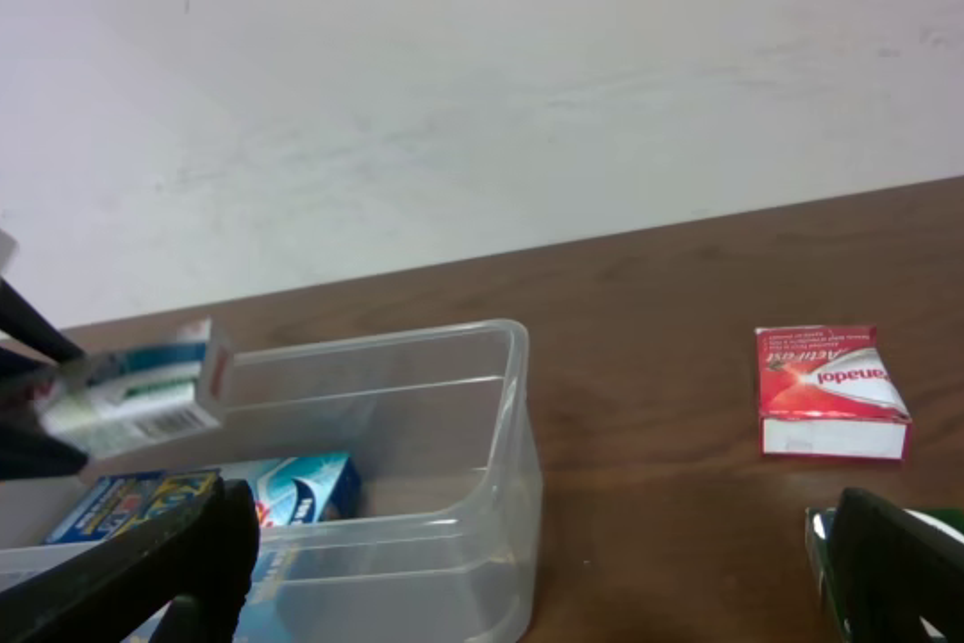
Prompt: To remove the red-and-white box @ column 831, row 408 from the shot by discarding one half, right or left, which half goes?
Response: right

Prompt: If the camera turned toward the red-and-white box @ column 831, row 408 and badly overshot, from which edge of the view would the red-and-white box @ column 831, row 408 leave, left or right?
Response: left

